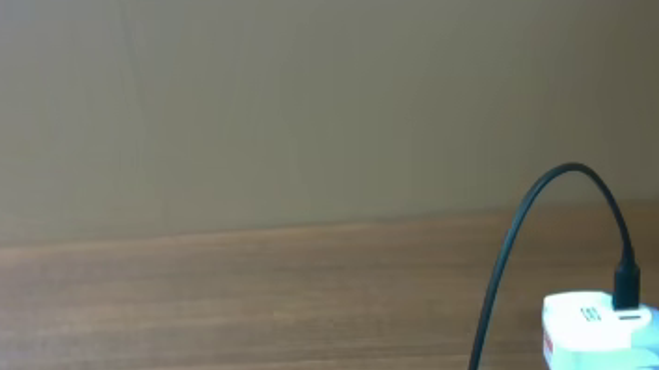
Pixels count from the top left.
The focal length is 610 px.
- Is the spot at (507, 339) more remote from the camera than the spot at (224, 287)? Yes or no?
- no
- Measure the spot at (170, 225) to the spot at (451, 259), straight line. Answer in a sentence.
- A string stretched from the spot at (170, 225) to the spot at (451, 259) would measure 0.305m.
- What depth would a depth sensor at the camera report for the spot at (451, 259)? Answer in a sentence.
- The distance between the lens and the spot at (451, 259) is 0.533m.
- Tell me the distance from the viewpoint to the spot at (170, 225). Answer in a sentence.
- In camera coordinates, the spot at (170, 225) has a depth of 0.658m.
- What is the distance between the camera and the spot at (537, 171)? Answer in a sentence.
- The depth of the spot at (537, 171) is 0.617m.
- Can you measure the spot at (618, 346) to the spot at (90, 155)? Answer in a sentence.
- The straight-line distance between the spot at (618, 346) and the spot at (90, 155) is 0.526m.
- quick q: the spot at (618, 346) under 0.2m from the cam? Yes or no?
- no
- Is the spot at (90, 155) out past 0.4m from the camera? Yes or no?
- yes
